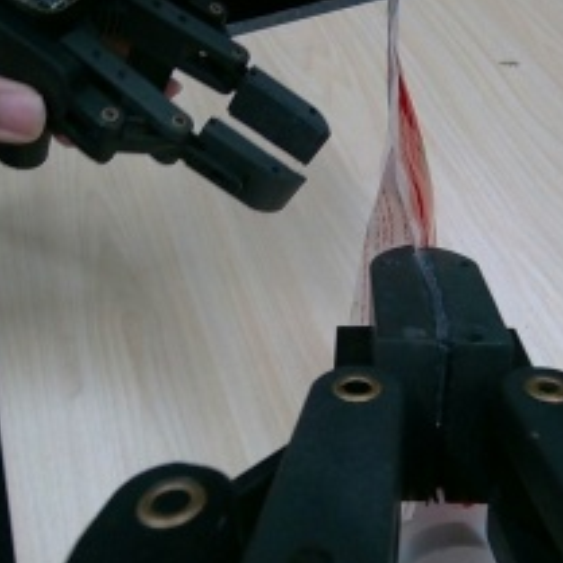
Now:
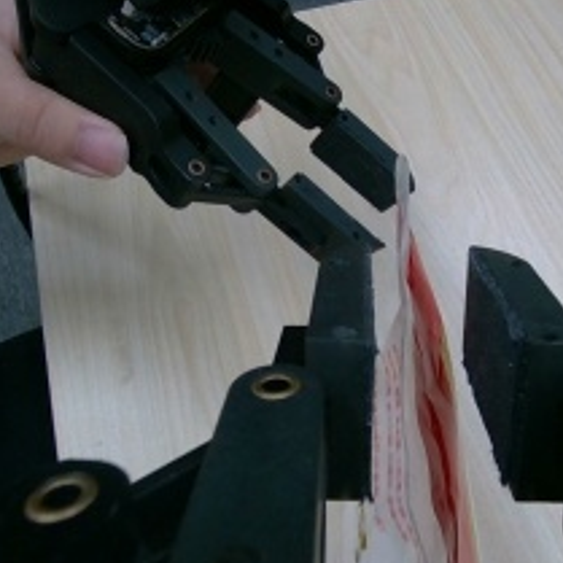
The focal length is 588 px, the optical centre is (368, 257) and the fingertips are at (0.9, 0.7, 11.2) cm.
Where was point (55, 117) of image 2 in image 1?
out of view
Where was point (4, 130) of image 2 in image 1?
out of view
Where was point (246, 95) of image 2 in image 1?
[162, 67]
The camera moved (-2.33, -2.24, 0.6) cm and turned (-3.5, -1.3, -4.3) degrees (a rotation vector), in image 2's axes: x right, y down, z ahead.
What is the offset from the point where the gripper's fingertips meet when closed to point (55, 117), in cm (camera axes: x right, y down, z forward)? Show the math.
Match in image 1: out of view, so can't triangulate
Estimated depth: about 17.3 cm
Right of the camera = (x - centre x) * depth / focal length = (55 - 368) * 17.3 / 588 = -9.2 cm
Down from the camera = (y - centre y) * depth / focal length = (117 - 257) * 17.3 / 588 = -4.1 cm
From the fingertips = (right, down, depth) - fingertips = (-9.2, -4.1, 17.3) - (0.9, 0.7, 11.2) = (-10.1, -4.8, 6.1) cm
Between the fingers? no
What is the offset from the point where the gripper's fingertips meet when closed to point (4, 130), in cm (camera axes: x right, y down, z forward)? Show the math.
Match in image 1: out of view, so can't triangulate
Estimated depth: about 17.7 cm
Right of the camera: about -11.1 cm
Down from the camera: about -3.9 cm
From the fingertips = (right, down, depth) - fingertips = (-11.1, -3.9, 17.7) - (0.9, 0.7, 11.2) = (-12.0, -4.6, 6.5) cm
Between the fingers? no
